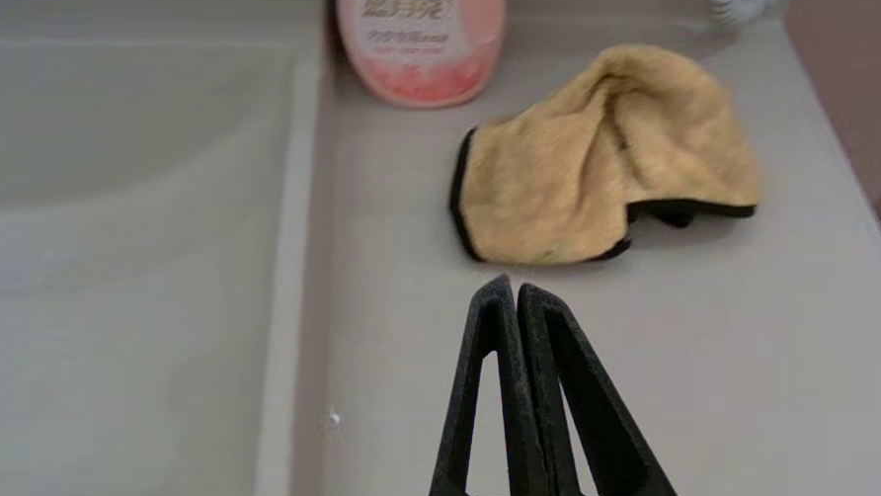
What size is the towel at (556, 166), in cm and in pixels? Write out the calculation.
Actual size ≈ 17.4 cm
Edge pixels: (451, 198), (735, 114)
Size in the image = √((735 - 451)² + (198 - 114)²) = 296 px
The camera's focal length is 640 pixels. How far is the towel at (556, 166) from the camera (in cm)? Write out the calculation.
Depth = focal length × actual size / size in the image = 640 × 17.4 / 296 = 37.6 cm
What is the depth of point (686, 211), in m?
0.38
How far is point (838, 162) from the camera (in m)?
0.42
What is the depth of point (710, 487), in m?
0.31
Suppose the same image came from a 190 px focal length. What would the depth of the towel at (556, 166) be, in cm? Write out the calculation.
Depth = focal length × actual size / size in the image = 190 × 17.4 / 296 = 11.2 cm
